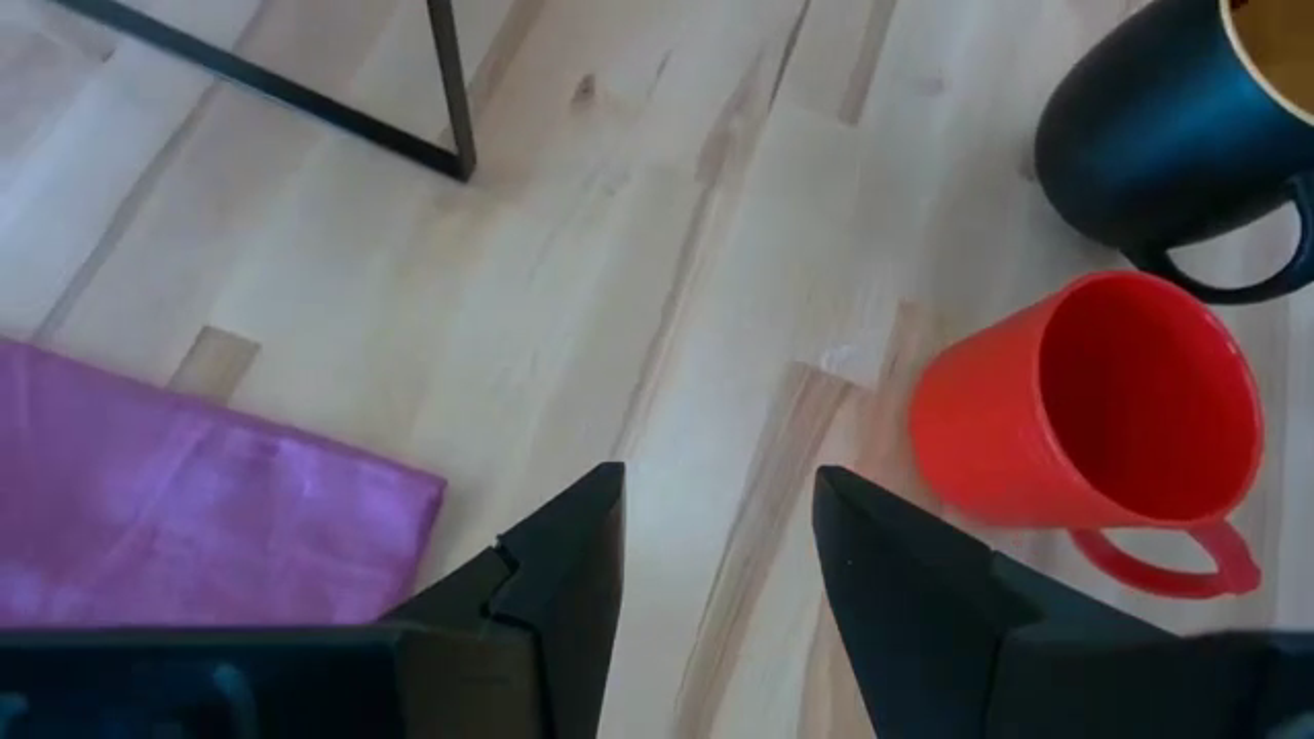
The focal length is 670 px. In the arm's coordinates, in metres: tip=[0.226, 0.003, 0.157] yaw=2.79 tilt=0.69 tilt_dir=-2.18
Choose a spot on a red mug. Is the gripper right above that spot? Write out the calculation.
Red mug: pixel (1087, 419)
Spot straight below the gripper: (608, 551)
Error right in the image ≈ 0.198 m
Error up in the image ≈ 0.051 m
Image right, in the arm's axes = (cos(yaw), sin(yaw)) = (cos(2.79), sin(2.79)) = (-0.939, 0.344)
Image up, in the arm's axes = (-sin(yaw), cos(yaw)) = (-0.344, -0.939)
Move = error right * image right + error up * image up = 0.198 * (-0.939, 0.344) + 0.051 * (-0.344, -0.939) = (-0.203, 0.020) m
New position = tip + move = (0.226, 0.003) + (-0.203, 0.020) = (0.023, 0.023) m
Distance to move = sqrt((-0.203)^2 + 0.020^2) = 0.204 m
Lined up (within 0.02 m)? 0.204 >= 0.02, so no
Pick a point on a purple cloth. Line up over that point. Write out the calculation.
Purple cloth: pixel (185, 493)
Spot straight below the gripper: (608, 551)
Error right in the image ≈ -0.150 m
Error up in the image ≈ 0.017 m
Image right, in the arm's axes = (cos(yaw), sin(yaw)) = (cos(2.79), sin(2.79)) = (-0.939, 0.344)
Image up, in the arm's axes = (-sin(yaw), cos(yaw)) = (-0.344, -0.939)
Move = error right * image right + error up * image up = -0.150 * (-0.939, 0.344) + 0.017 * (-0.344, -0.939) = (0.135, -0.068) m
New position = tip + move = (0.226, 0.003) + (0.135, -0.068) = (0.361, -0.065) m
Distance to move = sqrt(0.135^2 + (-0.068)^2) = 0.151 m
Lined up already (within 0.02 m)? 0.151 >= 0.02, so no
